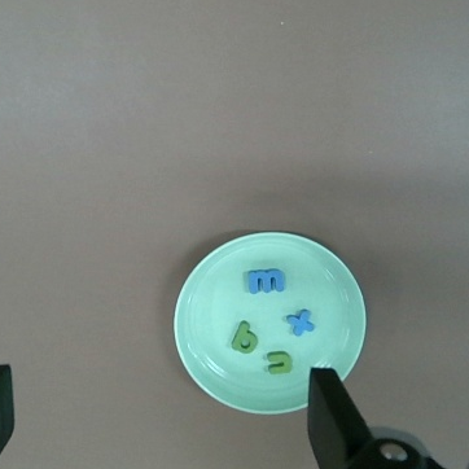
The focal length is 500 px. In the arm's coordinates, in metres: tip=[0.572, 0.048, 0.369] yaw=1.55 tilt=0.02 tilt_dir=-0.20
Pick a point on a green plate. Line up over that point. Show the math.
Green plate: pixel (270, 310)
Going straight down, the gripper lands at: (184, 225)
Offset right in the picture: about 0.092 m
Offset up in the picture: about -0.094 m
Picture right, in the arm's axes = (cos(yaw), sin(yaw)) = (cos(1.55), sin(1.55)) = (0.021, 1.000)
Picture up, in the arm's axes = (-sin(yaw), cos(yaw)) = (-1.000, 0.021)
Move = offset right * picture right + offset up * picture up = 0.092 * (0.021, 1.000) + (-0.094) * (-1.000, 0.021) = (0.096, 0.090) m
New position = tip + move = (0.572, 0.048) + (0.096, 0.090) = (0.668, 0.138) m
Length of the move = sqrt(0.096^2 + 0.090^2) = 0.132 m
Lined up before the move (within 0.02 m)? 0.132 >= 0.02, so no
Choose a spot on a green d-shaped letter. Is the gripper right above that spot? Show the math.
Green d-shaped letter: pixel (244, 342)
Going straight down, the gripper lands at: (184, 225)
Offset right in the picture: about 0.064 m
Offset up in the picture: about -0.130 m
Picture right, in the arm's axes = (cos(yaw), sin(yaw)) = (cos(1.55), sin(1.55)) = (0.021, 1.000)
Picture up, in the arm's axes = (-sin(yaw), cos(yaw)) = (-1.000, 0.021)
Move = offset right * picture right + offset up * picture up = 0.064 * (0.021, 1.000) + (-0.130) * (-1.000, 0.021) = (0.131, 0.061) m
New position = tip + move = (0.572, 0.048) + (0.131, 0.061) = (0.703, 0.109) m
Length of the move = sqrt(0.131^2 + 0.061^2) = 0.145 m
Lined up (within 0.02 m)? 0.145 >= 0.02, so no
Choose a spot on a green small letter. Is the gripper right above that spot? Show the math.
Green small letter: pixel (281, 359)
Going straight down, the gripper lands at: (184, 225)
Offset right in the picture: about 0.104 m
Offset up in the picture: about -0.149 m
Picture right, in the arm's axes = (cos(yaw), sin(yaw)) = (cos(1.55), sin(1.55)) = (0.021, 1.000)
Picture up, in the arm's axes = (-sin(yaw), cos(yaw)) = (-1.000, 0.021)
Move = offset right * picture right + offset up * picture up = 0.104 * (0.021, 1.000) + (-0.149) * (-1.000, 0.021) = (0.151, 0.101) m
New position = tip + move = (0.572, 0.048) + (0.151, 0.101) = (0.723, 0.149) m
Length of the move = sqrt(0.151^2 + 0.101^2) = 0.182 m
Lined up (within 0.02 m)? 0.182 >= 0.02, so no
